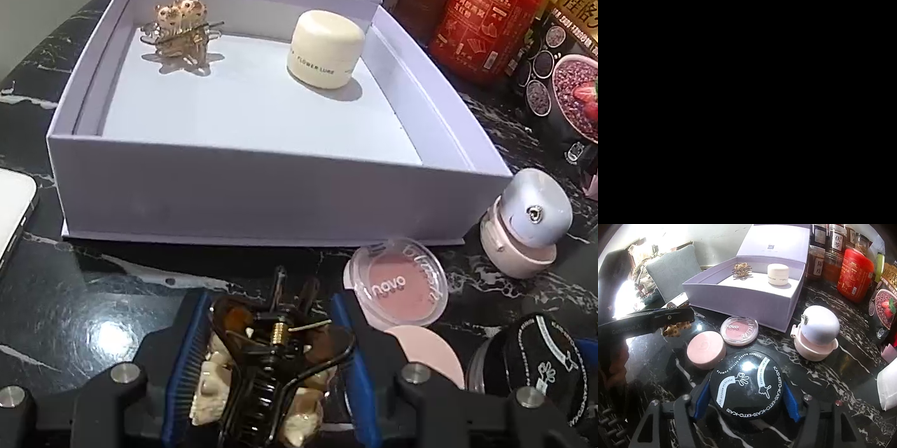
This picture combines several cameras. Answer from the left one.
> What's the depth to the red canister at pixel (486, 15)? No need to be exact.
It's about 35 cm away.
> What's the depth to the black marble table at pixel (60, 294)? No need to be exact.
It's about 15 cm away.
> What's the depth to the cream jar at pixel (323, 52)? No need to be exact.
It's about 27 cm away.
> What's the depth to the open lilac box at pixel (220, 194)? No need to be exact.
It's about 16 cm away.
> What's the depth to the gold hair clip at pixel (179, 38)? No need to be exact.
It's about 26 cm away.
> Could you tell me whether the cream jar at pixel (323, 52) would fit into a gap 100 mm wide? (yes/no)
Yes.
